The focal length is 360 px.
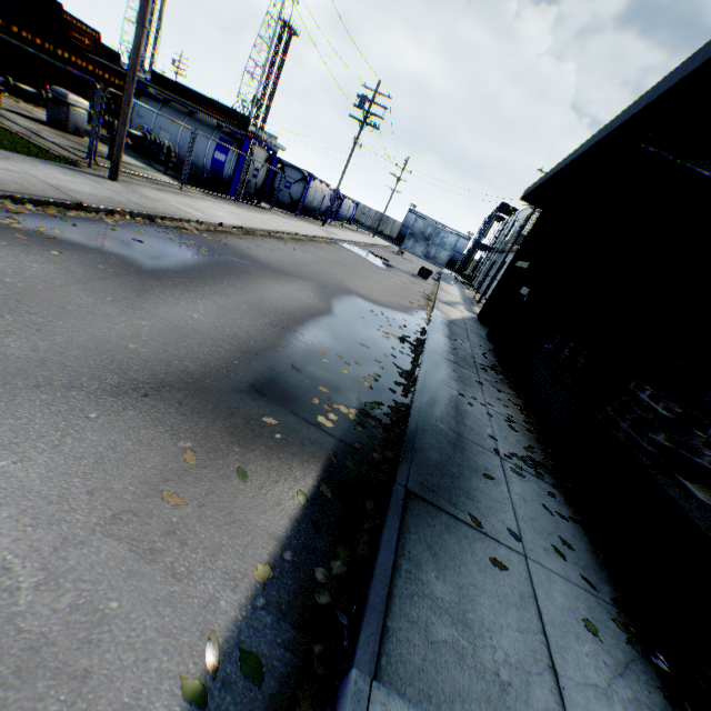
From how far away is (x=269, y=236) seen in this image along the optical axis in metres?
14.6

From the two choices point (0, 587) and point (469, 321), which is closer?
point (0, 587)

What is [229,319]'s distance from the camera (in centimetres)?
591

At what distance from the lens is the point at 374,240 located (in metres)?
41.4

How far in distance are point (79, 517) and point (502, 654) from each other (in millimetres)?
3035

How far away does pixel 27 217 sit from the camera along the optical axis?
598 cm

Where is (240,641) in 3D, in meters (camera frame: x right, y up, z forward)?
(-0.68, -1.68, 2.09)

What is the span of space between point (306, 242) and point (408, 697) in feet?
56.7

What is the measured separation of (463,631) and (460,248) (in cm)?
6304

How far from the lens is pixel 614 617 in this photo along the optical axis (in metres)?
3.36

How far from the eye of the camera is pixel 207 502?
110 inches

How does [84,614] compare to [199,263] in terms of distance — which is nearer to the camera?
[84,614]

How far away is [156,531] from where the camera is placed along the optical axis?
243 centimetres

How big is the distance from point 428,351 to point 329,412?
4.66 meters

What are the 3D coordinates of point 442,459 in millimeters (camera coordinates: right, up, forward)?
(1110, -1322, 4523)

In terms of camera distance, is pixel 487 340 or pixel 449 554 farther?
pixel 487 340

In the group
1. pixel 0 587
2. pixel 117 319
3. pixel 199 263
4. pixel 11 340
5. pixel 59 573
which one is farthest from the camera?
pixel 199 263

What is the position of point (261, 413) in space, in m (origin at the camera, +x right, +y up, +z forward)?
(-1.07, -0.67, 4.07)

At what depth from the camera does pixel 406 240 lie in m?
61.8

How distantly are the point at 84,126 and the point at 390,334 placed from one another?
15.4 meters

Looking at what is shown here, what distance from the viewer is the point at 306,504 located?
320 cm

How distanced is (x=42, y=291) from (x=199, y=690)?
15.1 ft

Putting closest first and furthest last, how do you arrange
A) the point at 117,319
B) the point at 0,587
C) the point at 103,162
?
the point at 0,587, the point at 117,319, the point at 103,162
